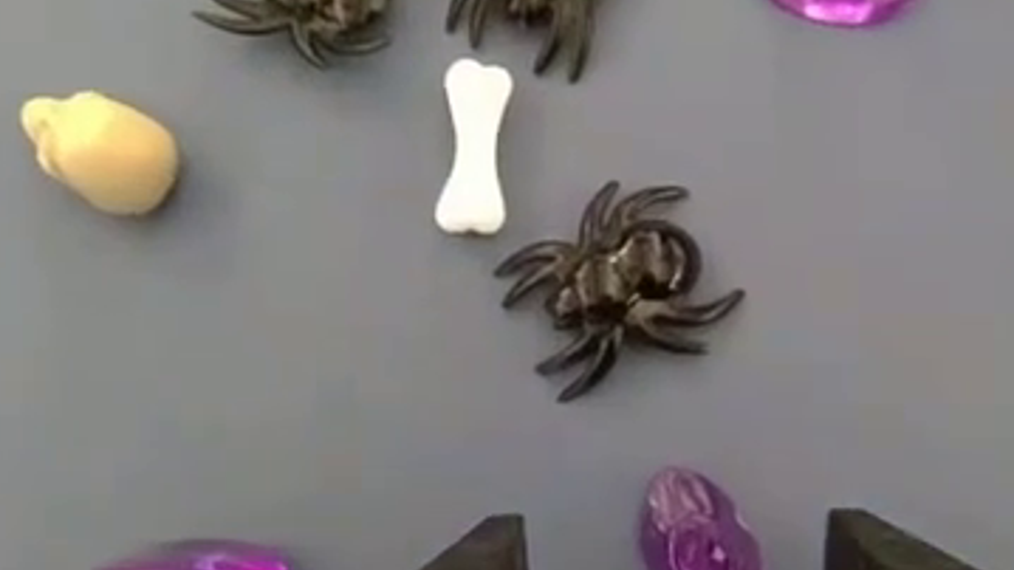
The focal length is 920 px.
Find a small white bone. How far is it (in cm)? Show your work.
Position in the image: (478, 86)
Opposite edges: (468, 234), (479, 62)
Apparent size = sqrt((479 - 468)^2 + (234 - 62)^2) = 172 px
Real size: about 2.6 cm
Distance from the camera = focal length * real size / apparent size = 920 * 2.6 / 172 = 13.9 cm
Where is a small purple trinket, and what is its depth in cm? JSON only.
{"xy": [696, 543], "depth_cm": 12.1}
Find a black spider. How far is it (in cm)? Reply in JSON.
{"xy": [617, 277], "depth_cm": 12.7}
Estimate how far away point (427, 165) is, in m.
0.133
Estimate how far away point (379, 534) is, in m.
0.125
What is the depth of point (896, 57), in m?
0.134
